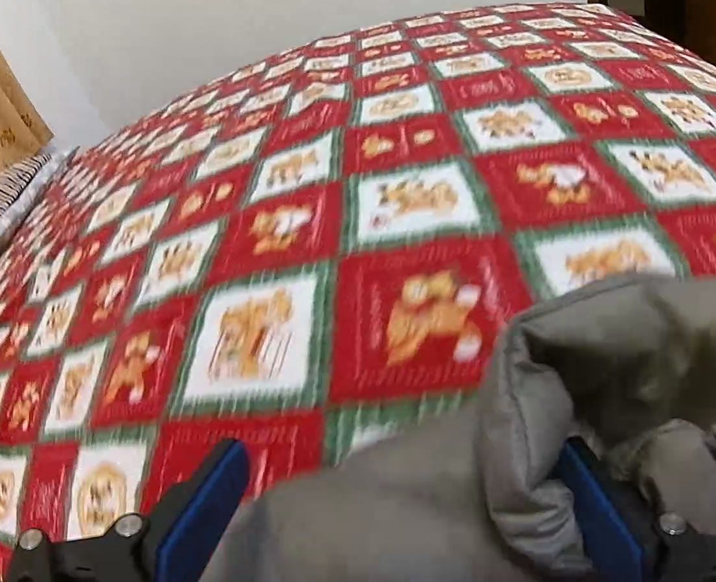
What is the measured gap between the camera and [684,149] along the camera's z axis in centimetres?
21.6

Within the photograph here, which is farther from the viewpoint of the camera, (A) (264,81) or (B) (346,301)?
(A) (264,81)

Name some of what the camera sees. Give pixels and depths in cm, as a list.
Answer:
- grey padded jacket (702, 357): 8.2 cm

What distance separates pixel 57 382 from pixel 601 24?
859 millimetres

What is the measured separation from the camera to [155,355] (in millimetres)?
220

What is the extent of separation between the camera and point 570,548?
0.233 ft

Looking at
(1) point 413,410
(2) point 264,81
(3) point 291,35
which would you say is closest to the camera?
(1) point 413,410

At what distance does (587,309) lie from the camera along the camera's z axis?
9.9 cm

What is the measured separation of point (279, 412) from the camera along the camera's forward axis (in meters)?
0.17

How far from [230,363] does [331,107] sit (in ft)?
1.06

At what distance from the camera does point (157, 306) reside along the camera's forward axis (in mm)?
256

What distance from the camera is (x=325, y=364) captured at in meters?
0.18

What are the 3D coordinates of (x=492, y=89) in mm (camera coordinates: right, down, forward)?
(127, -206, 344)

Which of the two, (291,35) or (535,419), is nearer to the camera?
(535,419)

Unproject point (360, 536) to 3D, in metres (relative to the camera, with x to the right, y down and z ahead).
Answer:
(-0.001, 0.067, 0.095)

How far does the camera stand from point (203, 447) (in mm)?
166

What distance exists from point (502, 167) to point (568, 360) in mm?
187

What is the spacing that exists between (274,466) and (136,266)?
0.838ft
